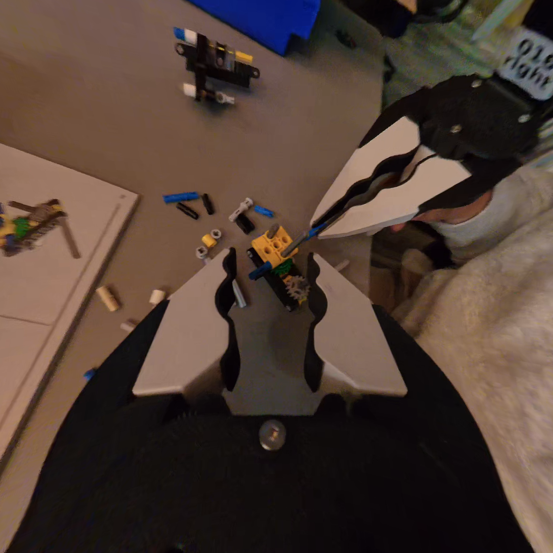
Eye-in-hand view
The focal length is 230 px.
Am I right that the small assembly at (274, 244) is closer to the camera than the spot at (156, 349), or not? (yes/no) No.
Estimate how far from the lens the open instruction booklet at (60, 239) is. Roughly 138 mm.
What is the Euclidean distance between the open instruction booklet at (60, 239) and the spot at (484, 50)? Roughly 4294 mm.
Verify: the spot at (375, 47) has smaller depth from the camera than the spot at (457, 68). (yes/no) Yes.
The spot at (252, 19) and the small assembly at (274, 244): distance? Roughly 252 mm.
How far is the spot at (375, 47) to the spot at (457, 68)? Roughly 2944 mm.
